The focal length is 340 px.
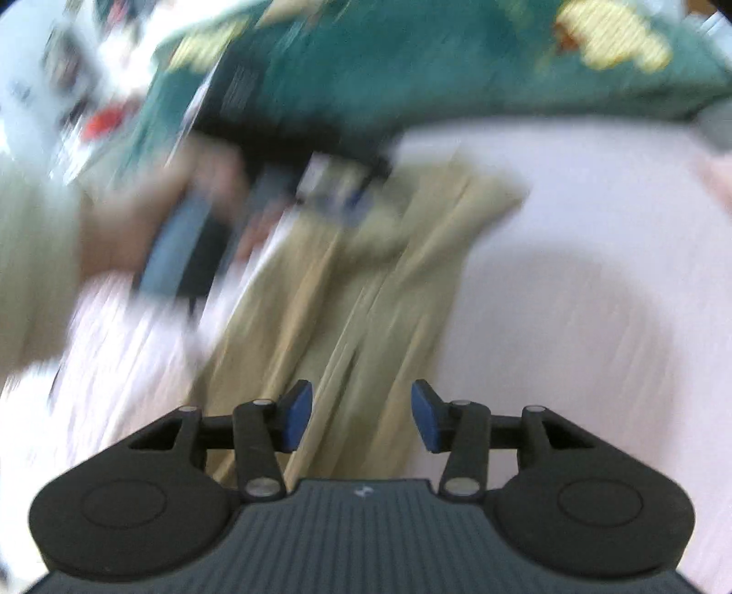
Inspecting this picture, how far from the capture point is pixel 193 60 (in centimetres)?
53.2

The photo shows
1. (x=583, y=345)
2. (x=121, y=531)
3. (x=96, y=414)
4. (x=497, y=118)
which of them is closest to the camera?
(x=121, y=531)

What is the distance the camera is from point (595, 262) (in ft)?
1.01

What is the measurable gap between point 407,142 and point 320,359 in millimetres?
405

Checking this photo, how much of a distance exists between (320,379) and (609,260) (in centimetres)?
33.5

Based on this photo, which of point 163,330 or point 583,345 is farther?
point 163,330

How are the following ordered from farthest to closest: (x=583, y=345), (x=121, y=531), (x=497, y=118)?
1. (x=497, y=118)
2. (x=583, y=345)
3. (x=121, y=531)

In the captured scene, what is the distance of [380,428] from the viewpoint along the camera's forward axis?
0.956 feet

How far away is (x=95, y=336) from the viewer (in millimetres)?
468

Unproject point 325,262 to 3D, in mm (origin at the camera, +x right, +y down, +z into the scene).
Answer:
(-53, -62, 399)

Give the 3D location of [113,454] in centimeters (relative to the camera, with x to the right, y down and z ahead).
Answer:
(-5.8, 3.1, 5.5)

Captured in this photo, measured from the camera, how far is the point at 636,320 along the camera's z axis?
0.26 m

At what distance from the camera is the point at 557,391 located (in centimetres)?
25.5

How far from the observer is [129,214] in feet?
0.48

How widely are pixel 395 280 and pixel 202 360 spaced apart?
0.25 meters

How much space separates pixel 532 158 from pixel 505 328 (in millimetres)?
309

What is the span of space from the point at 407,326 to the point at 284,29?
0.58 m

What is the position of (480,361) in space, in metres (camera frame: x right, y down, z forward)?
(0.098, 0.042, 0.294)

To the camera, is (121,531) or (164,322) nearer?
(121,531)

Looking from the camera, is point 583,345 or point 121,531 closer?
point 121,531

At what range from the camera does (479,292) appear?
1.095ft

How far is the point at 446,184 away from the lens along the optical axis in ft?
1.44

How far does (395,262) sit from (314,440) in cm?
21.5
